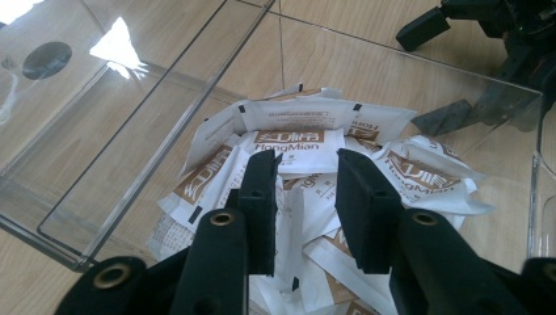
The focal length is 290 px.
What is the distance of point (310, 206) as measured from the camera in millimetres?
146

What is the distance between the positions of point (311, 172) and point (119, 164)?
0.17m

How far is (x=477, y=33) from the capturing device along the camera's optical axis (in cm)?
27.6

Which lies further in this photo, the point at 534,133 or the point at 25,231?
the point at 534,133

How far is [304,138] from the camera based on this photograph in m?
0.17

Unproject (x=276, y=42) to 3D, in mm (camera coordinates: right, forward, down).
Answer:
(-1, 164, -66)

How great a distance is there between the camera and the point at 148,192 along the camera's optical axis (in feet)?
0.72

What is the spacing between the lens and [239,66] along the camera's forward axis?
0.27 meters

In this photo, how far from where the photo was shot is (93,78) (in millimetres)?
276

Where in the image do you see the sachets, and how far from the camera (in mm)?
(308, 141), 171 mm

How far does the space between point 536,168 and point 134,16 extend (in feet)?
1.22

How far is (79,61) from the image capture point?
11.30 inches

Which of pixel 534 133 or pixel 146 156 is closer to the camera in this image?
pixel 534 133

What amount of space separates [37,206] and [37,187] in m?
0.02

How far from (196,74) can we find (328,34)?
16.2cm

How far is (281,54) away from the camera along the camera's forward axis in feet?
0.57

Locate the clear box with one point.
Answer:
(99, 171)

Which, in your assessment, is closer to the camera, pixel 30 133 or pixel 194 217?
pixel 194 217

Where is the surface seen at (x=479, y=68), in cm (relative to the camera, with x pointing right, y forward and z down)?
(18.3, 25.8, -8.1)
